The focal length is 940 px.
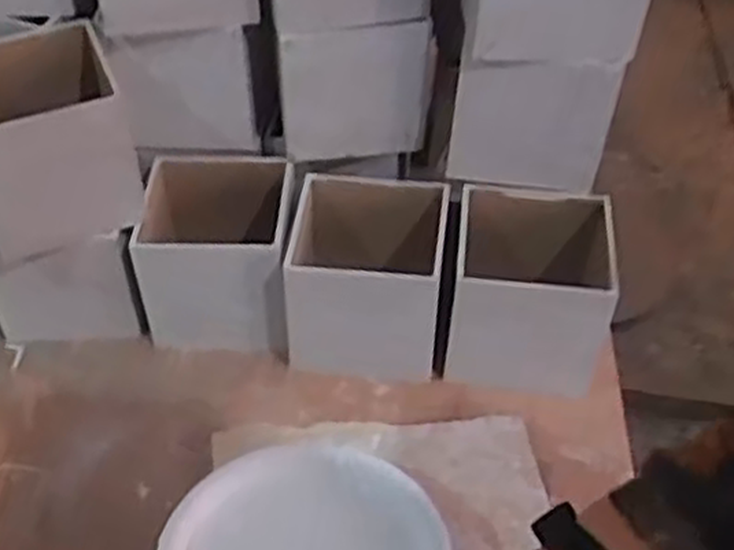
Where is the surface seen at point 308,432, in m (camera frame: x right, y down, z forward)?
(-0.044, 0.117, 0.680)

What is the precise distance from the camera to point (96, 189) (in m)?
0.64

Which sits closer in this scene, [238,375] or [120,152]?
[120,152]

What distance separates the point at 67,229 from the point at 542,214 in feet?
1.15

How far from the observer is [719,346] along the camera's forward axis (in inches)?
64.84

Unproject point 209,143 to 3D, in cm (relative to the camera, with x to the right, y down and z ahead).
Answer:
(-12.7, -10.4, 76.0)

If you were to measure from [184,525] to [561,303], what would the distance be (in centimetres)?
29.9

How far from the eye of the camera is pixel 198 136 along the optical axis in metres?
0.76

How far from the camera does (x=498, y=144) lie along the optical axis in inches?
28.14

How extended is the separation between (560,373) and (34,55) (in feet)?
1.46

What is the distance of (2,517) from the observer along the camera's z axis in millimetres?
629

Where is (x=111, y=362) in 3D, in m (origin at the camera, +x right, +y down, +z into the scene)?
(-0.207, 0.072, 0.746)

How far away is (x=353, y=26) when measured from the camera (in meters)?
0.68

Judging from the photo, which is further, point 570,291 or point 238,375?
point 238,375

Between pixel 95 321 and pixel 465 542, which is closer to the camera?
pixel 465 542

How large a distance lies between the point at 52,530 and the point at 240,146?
33.2 cm

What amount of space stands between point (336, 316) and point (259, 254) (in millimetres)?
71

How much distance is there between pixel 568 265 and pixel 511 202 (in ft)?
0.23

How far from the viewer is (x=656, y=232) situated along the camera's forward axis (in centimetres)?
193.7

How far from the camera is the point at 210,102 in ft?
2.41

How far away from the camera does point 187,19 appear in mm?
685
